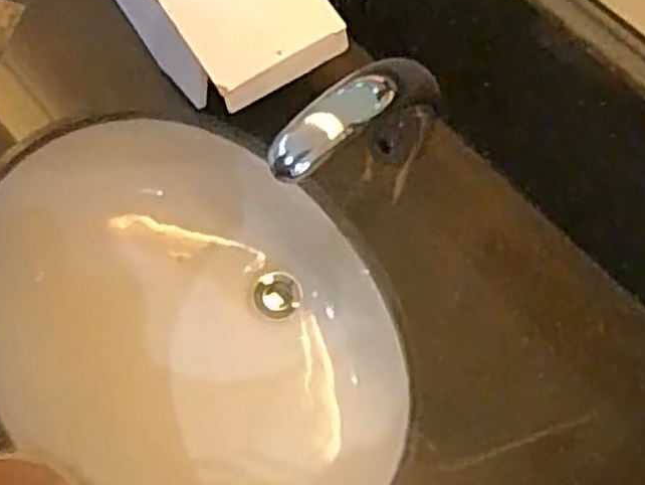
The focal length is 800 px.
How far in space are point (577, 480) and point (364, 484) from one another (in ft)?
0.65

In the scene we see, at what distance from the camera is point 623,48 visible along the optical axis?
0.55 metres

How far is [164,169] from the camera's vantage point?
826mm

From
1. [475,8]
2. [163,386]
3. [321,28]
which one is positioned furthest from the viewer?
[163,386]

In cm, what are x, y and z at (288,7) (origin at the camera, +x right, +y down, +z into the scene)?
(-2.8, -19.2, 64.5)

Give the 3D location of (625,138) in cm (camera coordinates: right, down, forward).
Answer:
(24.3, -8.5, 67.9)

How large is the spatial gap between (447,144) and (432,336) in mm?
170

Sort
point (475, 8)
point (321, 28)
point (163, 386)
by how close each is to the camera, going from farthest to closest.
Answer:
point (163, 386) > point (475, 8) > point (321, 28)

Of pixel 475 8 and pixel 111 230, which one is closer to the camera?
pixel 475 8

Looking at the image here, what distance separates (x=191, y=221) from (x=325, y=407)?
238 millimetres

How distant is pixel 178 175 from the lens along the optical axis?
83.3cm

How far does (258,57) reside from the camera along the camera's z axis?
0.63m

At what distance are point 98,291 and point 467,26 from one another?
438 mm

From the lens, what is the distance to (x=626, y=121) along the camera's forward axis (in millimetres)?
676

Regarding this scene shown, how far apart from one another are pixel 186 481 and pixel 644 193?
18.92 inches

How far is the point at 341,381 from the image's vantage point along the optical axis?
0.84m

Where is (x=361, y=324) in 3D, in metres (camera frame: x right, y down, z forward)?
(0.039, 0.086, 0.860)

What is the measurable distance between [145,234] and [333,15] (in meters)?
0.32

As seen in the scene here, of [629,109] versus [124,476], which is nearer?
[629,109]

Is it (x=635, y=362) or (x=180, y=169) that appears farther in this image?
(x=180, y=169)

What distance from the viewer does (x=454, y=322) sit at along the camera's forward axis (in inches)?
28.40

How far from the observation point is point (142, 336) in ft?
2.66

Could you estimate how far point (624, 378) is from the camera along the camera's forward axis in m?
0.69
